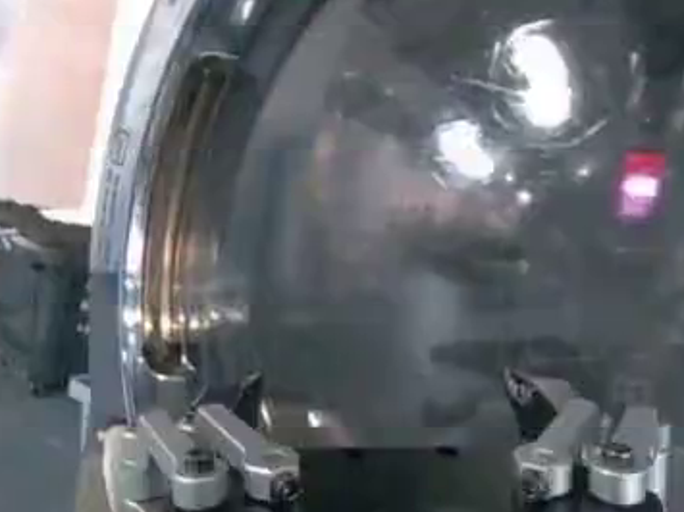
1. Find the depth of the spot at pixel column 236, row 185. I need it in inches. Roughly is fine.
15 inches
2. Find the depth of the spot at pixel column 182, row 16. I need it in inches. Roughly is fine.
13 inches
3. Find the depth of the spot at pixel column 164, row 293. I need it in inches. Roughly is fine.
15 inches
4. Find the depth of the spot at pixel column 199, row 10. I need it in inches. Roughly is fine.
13 inches
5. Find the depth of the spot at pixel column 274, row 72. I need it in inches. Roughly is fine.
15 inches
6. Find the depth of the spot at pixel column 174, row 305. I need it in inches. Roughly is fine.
15 inches
